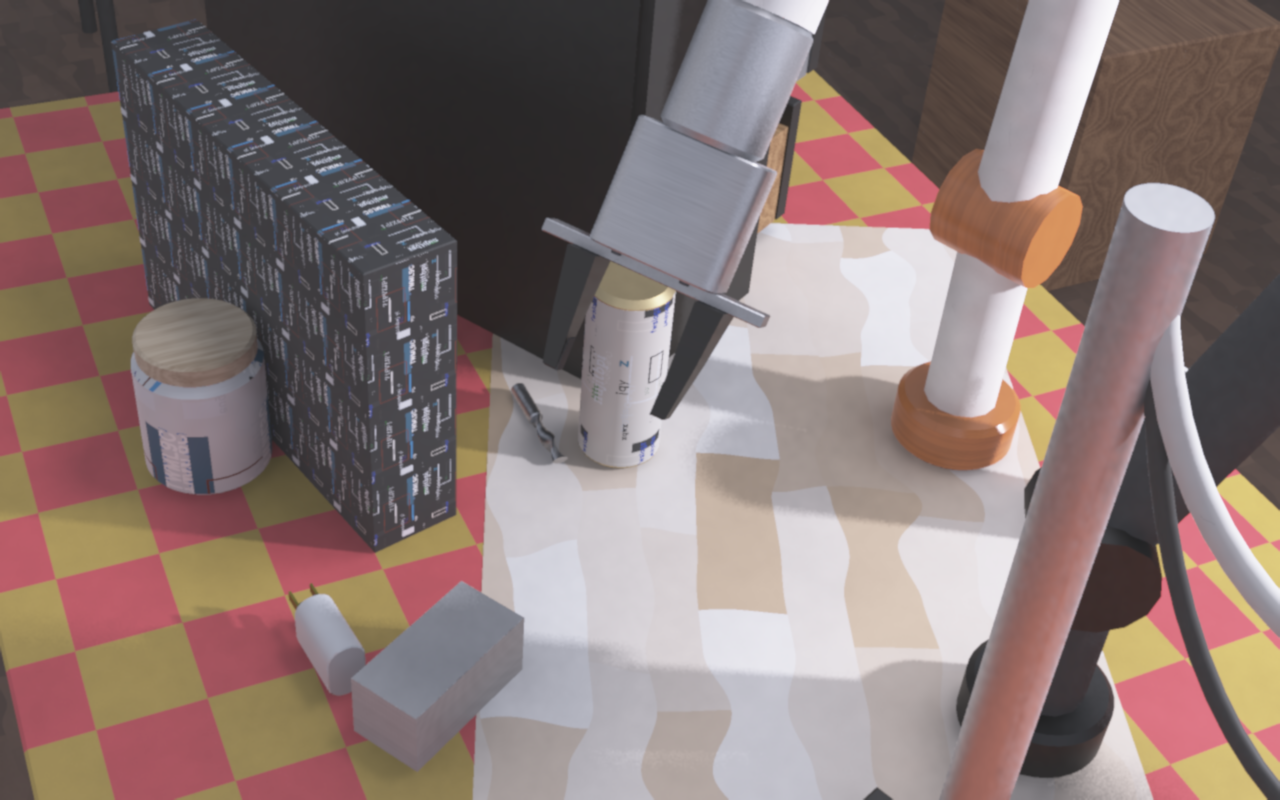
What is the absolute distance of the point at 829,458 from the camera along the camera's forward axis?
1.080 metres

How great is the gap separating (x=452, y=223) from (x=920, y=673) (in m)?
0.440

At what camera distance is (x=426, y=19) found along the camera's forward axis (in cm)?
104.1

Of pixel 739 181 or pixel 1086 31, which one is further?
pixel 1086 31

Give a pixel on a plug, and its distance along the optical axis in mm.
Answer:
(328, 641), 881 mm

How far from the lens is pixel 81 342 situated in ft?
3.662

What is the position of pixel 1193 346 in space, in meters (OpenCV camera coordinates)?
(0.885, -0.086, 2.630)

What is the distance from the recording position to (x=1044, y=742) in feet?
2.849

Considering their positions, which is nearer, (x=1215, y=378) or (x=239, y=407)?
(x=1215, y=378)

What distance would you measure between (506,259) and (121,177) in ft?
1.186

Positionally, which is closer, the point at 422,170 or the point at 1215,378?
the point at 1215,378

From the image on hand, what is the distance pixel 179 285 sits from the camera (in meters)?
1.087

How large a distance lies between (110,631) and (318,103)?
411mm

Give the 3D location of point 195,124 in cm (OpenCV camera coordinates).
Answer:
(-26.0, -16.1, 96.2)

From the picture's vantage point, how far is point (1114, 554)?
2.582ft

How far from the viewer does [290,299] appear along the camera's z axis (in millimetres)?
944

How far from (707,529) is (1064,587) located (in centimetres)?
39.1

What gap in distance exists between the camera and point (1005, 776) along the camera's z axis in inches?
28.62
